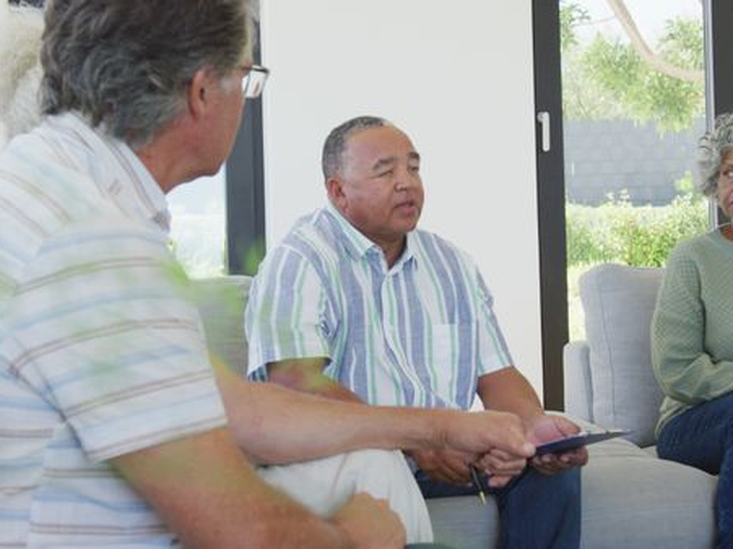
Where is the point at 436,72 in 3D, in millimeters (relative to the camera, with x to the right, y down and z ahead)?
(283, -819, 5069)

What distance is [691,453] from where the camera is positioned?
2650 millimetres

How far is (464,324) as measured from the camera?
2.42 m

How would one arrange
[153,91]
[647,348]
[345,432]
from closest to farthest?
1. [153,91]
2. [345,432]
3. [647,348]

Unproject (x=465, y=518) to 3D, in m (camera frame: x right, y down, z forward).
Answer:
(0.18, 0.45, 2.30)

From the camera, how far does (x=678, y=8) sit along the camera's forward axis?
17.9ft

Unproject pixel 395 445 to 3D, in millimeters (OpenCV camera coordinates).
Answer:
(33, 194, 1420)

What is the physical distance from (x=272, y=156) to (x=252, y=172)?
127mm

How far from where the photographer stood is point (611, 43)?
17.8ft

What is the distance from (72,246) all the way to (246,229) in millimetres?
4228

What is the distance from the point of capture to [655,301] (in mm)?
3075

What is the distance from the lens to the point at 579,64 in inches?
211

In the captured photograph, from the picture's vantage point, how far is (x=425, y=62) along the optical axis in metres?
5.06

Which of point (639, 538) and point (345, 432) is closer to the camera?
point (345, 432)

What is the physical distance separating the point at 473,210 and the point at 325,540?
411cm

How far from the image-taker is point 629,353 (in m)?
3.03

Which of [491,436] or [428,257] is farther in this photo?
[428,257]

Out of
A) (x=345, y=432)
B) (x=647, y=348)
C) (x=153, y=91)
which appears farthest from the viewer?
(x=647, y=348)

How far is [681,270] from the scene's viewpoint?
288cm

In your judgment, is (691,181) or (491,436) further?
(691,181)

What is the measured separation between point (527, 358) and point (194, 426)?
442 centimetres

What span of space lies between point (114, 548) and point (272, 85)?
4.10 meters

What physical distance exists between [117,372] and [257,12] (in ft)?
2.50
